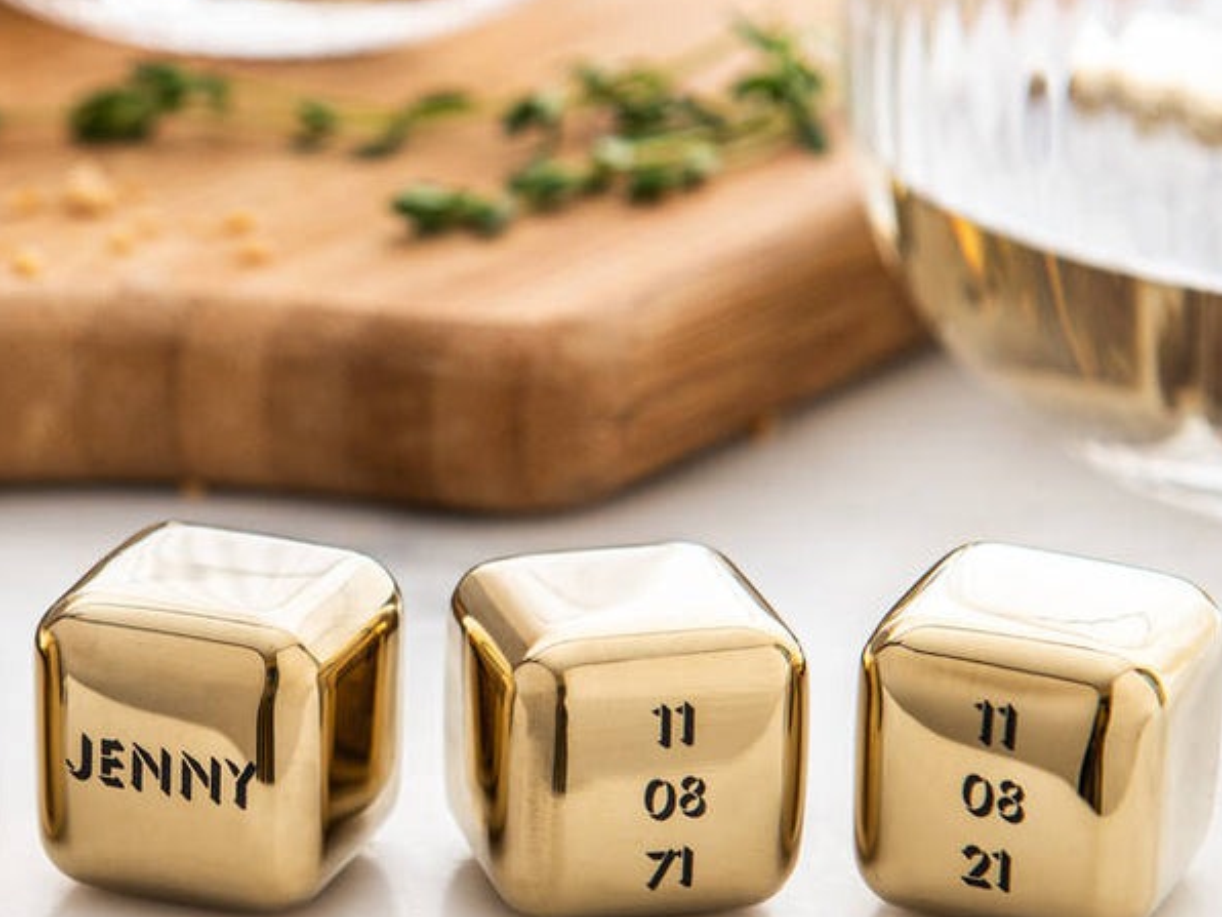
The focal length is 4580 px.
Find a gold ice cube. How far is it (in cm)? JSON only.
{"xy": [218, 714], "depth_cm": 35.8}
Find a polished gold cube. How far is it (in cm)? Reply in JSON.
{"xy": [1040, 741], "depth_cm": 35.6}
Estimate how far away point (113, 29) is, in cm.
50.3
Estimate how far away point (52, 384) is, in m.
0.437
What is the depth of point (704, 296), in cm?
44.0
